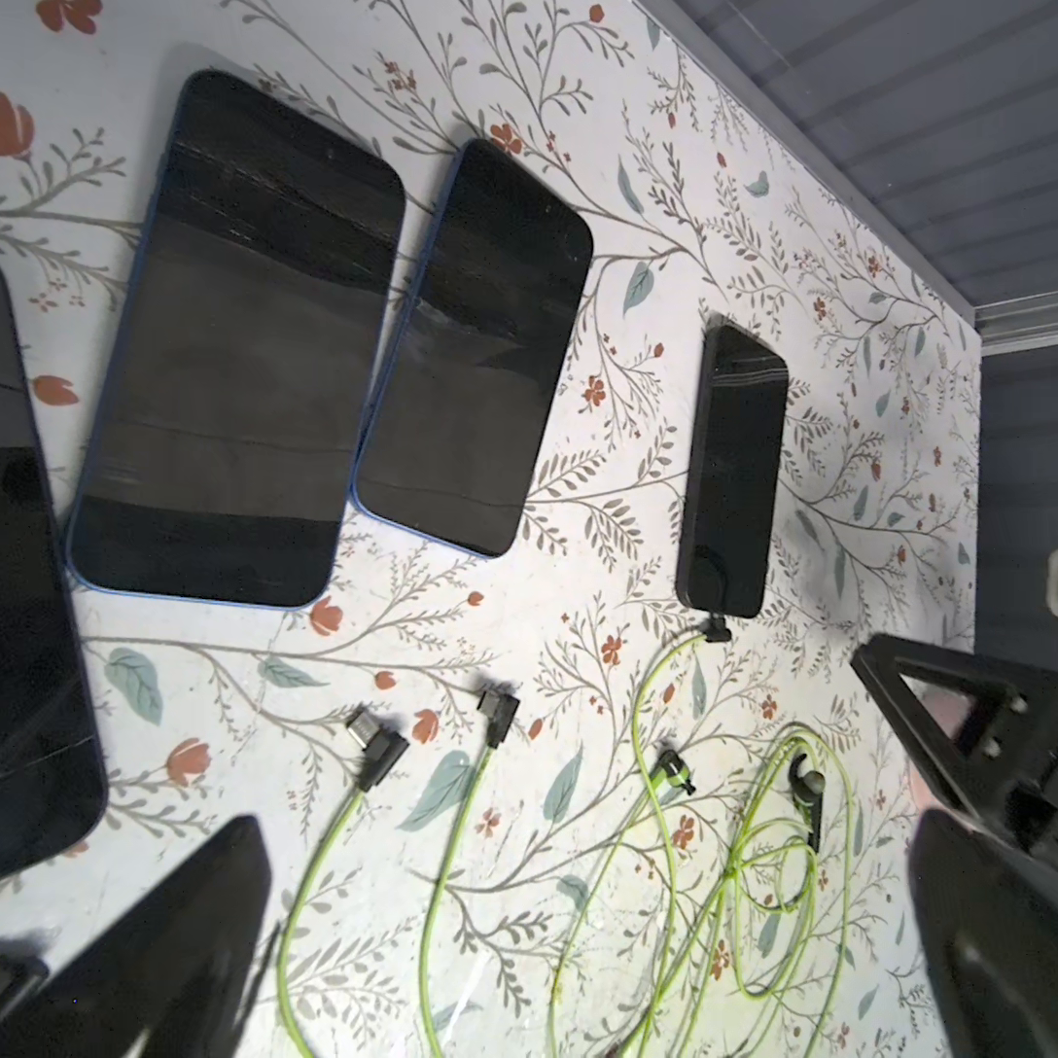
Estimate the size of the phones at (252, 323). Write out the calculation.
Physical size: about 14.5 cm
Opposite edges: (189, 597), (301, 116)
Size in pixels = sqrt((301 - 189)^2 + (597 - 116)^2) = 494 px
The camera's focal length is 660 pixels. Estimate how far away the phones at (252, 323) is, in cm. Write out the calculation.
Distance = focal length * physical size / size in pixels = 660 * 14.5 / 494 = 19.4 cm
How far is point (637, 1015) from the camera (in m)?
0.308
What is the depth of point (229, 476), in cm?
19.6
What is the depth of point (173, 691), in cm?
19.1
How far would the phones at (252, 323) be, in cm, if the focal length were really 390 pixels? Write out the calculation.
Distance = focal length * physical size / size in pixels = 390 * 14.5 / 494 = 11.4 cm
